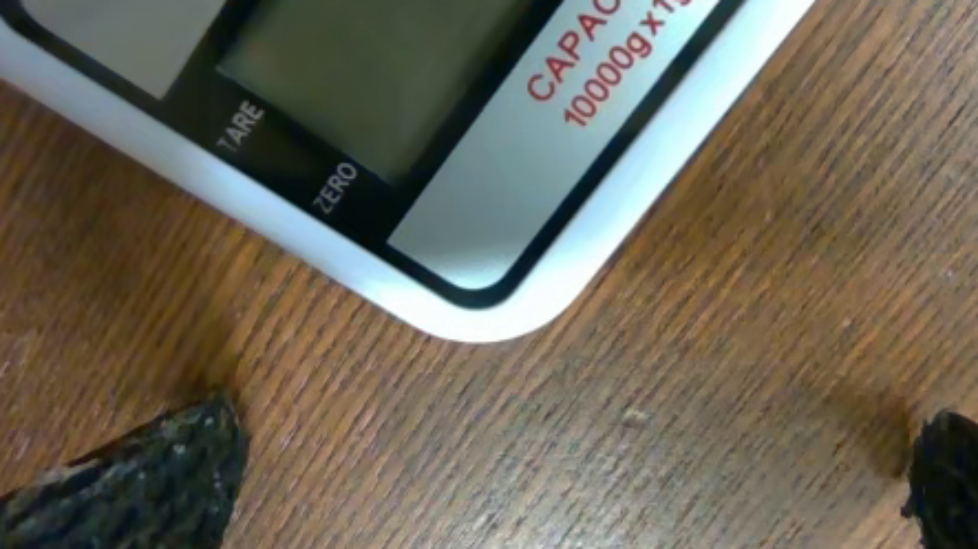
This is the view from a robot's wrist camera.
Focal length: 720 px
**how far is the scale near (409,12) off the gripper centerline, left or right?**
left 0.6 in

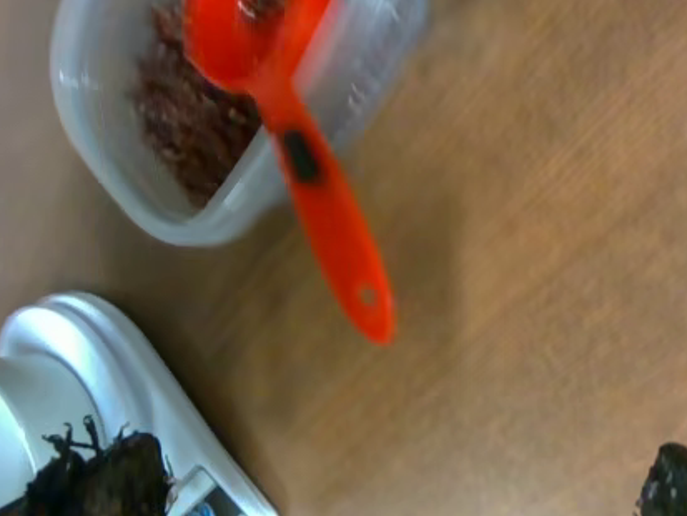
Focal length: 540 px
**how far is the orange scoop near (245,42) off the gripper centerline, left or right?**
left 2.3 in

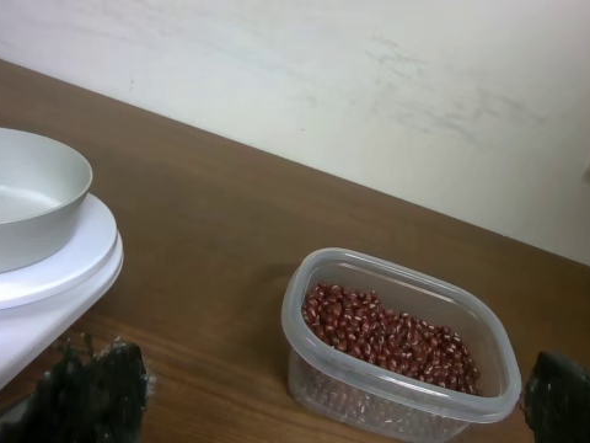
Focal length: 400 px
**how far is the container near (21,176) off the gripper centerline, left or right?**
left 9.4 in

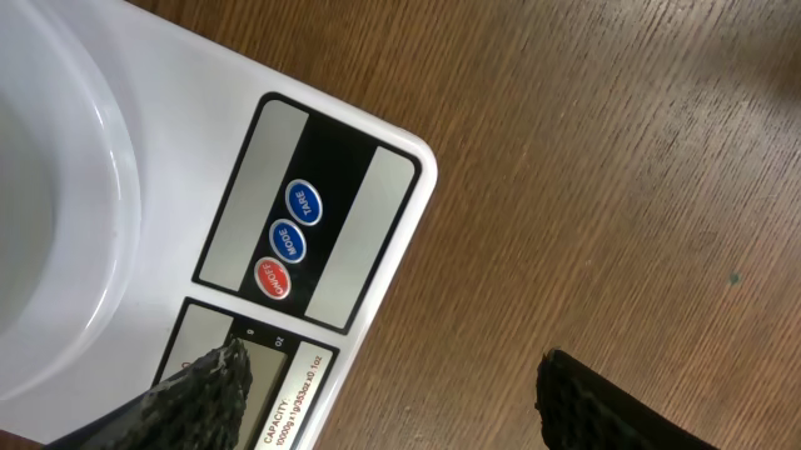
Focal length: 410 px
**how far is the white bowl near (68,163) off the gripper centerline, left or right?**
left 3.6 in

